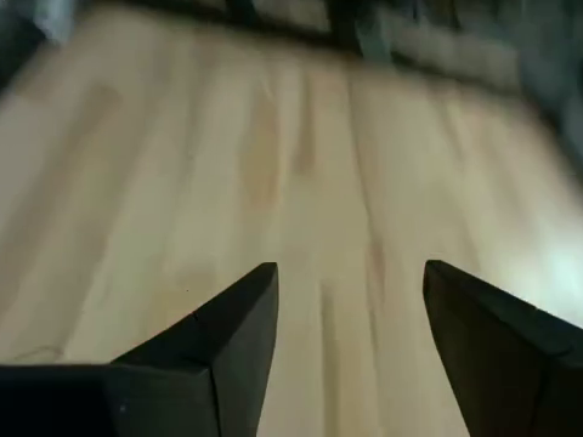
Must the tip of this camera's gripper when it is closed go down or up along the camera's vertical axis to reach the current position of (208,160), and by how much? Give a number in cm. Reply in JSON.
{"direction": "up", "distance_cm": 7.7}

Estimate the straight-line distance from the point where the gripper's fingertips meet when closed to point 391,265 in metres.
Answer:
0.28

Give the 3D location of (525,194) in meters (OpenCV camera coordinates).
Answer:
(0.306, -0.031, 0.493)

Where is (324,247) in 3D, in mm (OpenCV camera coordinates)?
(32, 27, 373)

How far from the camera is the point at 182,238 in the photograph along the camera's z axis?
1.140 ft

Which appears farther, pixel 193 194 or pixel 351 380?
pixel 193 194

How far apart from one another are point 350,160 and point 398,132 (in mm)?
107

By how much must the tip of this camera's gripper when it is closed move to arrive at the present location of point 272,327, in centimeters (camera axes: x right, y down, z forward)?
(-2.4, 0.8, -1.2)

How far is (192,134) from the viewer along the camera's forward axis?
0.43 meters

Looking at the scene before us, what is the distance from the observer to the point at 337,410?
0.922 ft

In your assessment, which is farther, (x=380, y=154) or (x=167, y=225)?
(x=380, y=154)

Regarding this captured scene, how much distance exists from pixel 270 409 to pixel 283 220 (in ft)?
0.56

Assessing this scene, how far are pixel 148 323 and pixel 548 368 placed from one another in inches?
11.06

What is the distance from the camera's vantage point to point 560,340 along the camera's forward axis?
62mm

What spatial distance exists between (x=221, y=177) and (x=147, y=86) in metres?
0.16

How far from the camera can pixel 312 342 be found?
1.016ft

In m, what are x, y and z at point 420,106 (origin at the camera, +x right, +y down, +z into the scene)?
(0.195, -0.169, 0.580)

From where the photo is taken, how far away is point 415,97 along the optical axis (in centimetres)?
59.4

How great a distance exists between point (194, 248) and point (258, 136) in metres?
0.17

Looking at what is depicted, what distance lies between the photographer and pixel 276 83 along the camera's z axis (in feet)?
1.75

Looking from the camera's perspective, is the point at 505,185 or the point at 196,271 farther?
the point at 505,185

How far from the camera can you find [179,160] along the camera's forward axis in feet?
1.33

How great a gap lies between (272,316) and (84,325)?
241 mm

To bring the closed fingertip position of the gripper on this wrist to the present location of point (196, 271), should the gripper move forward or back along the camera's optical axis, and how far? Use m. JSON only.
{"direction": "forward", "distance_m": 0.222}

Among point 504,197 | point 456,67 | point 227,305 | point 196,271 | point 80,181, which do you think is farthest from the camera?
point 456,67

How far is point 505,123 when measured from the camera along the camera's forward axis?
23.87 inches

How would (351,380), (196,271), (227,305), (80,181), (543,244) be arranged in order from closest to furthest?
(227,305) < (351,380) < (196,271) < (80,181) < (543,244)
